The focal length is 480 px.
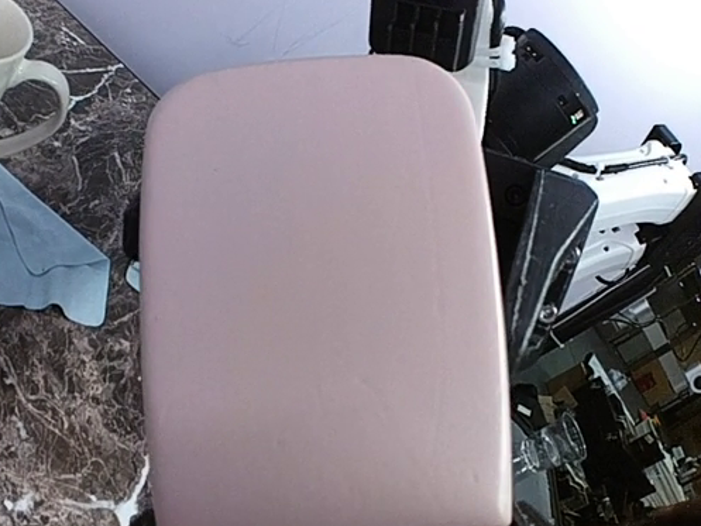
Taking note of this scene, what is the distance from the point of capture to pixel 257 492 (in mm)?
78

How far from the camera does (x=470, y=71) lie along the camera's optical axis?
15.8cm

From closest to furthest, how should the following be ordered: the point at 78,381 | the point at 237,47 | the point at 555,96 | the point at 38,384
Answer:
1. the point at 555,96
2. the point at 38,384
3. the point at 78,381
4. the point at 237,47

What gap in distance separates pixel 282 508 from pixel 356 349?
1.25 inches

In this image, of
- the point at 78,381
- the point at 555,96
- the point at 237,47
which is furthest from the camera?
the point at 237,47

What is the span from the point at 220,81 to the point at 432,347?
2.67 inches

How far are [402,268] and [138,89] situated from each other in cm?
55.3

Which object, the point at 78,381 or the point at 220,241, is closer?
the point at 220,241

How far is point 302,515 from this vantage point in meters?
0.078

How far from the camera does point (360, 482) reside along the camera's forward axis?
0.261 ft

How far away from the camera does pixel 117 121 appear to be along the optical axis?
462 millimetres

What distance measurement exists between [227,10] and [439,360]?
607 mm

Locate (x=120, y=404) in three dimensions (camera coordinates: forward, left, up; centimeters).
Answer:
(29.6, 15.7, -9.6)

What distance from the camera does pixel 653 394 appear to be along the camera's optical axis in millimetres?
4293

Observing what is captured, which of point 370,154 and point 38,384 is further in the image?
point 38,384

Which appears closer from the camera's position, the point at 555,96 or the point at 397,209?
the point at 397,209

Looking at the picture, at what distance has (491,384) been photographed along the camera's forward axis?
8.4cm

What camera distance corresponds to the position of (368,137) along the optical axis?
91 mm

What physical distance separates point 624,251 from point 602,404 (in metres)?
3.479

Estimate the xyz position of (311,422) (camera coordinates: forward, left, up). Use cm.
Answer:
(8.1, 0.7, -2.8)

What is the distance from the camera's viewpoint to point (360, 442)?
0.266 ft

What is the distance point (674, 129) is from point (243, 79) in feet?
2.172

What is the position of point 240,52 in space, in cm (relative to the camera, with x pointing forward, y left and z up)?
(58.1, 14.1, 27.5)
